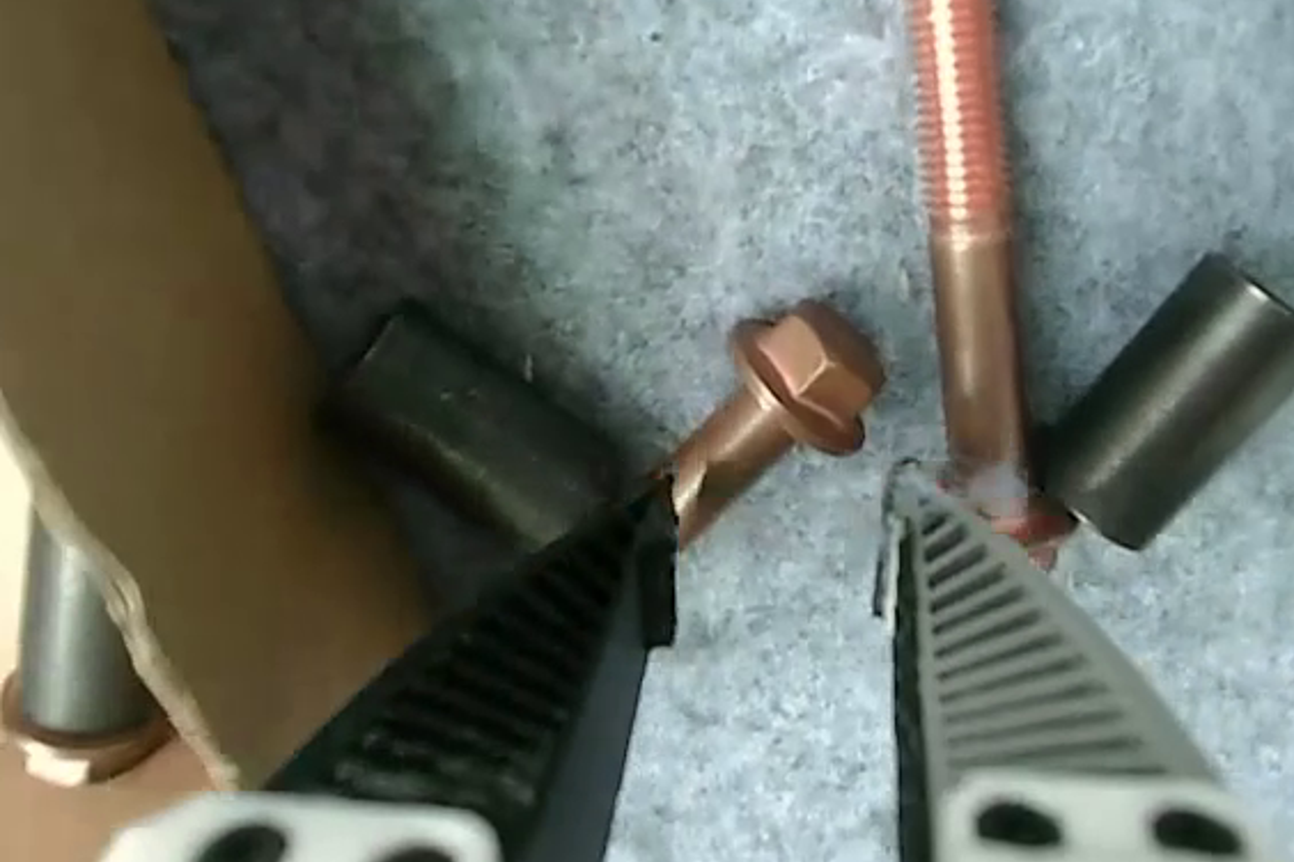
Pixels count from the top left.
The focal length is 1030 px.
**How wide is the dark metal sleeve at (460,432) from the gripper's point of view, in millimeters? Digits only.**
16

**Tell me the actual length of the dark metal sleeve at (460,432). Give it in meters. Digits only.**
0.032

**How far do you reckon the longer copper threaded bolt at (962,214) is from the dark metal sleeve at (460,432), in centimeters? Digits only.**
6.2

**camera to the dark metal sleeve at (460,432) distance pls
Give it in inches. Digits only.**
4.7

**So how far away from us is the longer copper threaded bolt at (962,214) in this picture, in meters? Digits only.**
0.115

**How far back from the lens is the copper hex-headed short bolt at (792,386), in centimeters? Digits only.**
11.7

